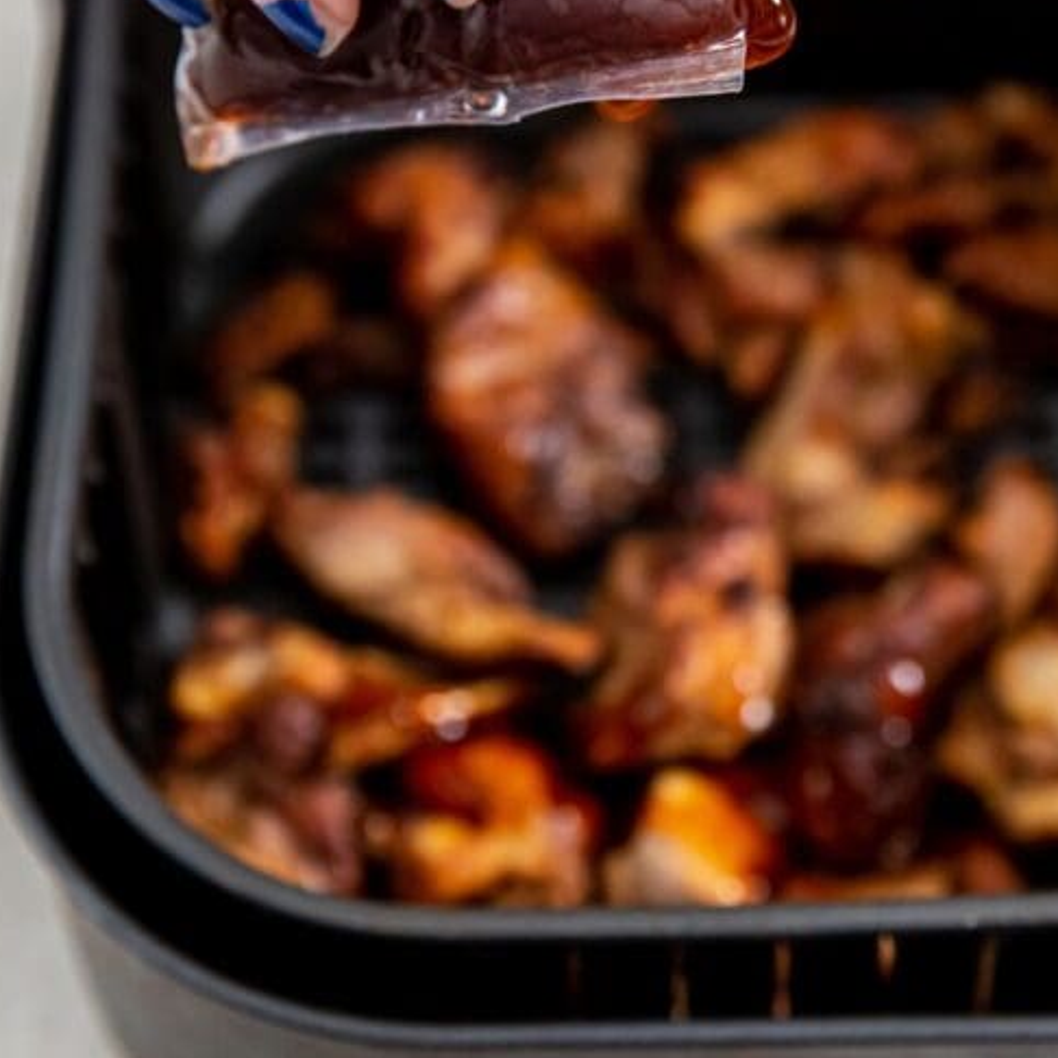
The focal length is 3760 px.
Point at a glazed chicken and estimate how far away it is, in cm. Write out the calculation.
Pixel: (425, 577)
Edges: (277, 508), (595, 660)
Size in pixels = √((595 - 277)² + (660 - 508)²) = 352 px
True size ≈ 5.9 cm
Distance from the camera = focal length × true size / size in pixels = 3760 × 5.9 / 352 = 63.0 cm
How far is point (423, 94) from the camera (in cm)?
51.3
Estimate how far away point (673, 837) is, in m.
0.588
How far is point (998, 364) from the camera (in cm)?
67.6
